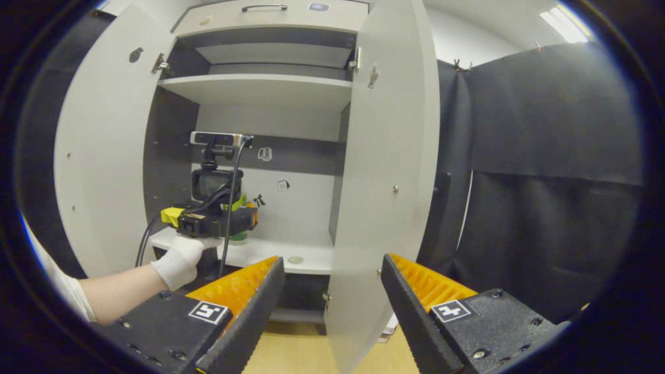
Q1. Could you check if the spot at <320, 134> is closer to the camera than 310 millimeters?
A1. no

Q2. Can you tell if the spot at <240, 131> is closer to the camera than the spot at <391, 104>?
A2. no

Q3. For this image, determine the depth of the spot at <204, 51>.
A3. 417 millimeters

Q4. From this vantage point, how far off is the spot at <494, 254>?
A4. 782 millimeters

Q5. Please estimate how far the spot at <494, 254> lies from the spot at <240, 131>.
A5. 1285 millimeters

Q6. More than 300 millimeters between the camera and the spot at <209, 63>?
A6. yes

Q7. Report the point-to-point distance between the spot at <320, 134> and the spot at <391, 104>.
A7. 438 millimeters

Q8. If I'm looking through this camera, how far away is the spot at <315, 243>?
A8. 591 millimeters

